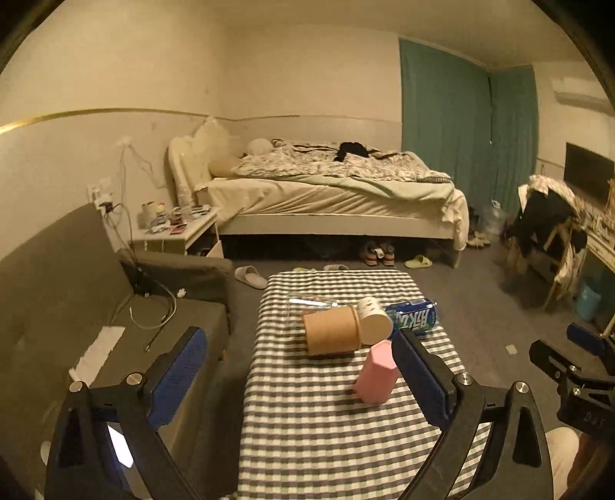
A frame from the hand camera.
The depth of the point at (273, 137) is 2.62 meters.
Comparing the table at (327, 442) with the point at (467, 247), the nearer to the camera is the table at (327, 442).
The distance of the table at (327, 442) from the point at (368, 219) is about 1.41 meters.
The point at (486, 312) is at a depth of 1.15 meters.
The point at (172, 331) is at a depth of 0.71 meters.
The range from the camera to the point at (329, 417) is 0.30 meters.
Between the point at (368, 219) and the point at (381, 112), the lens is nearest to the point at (368, 219).
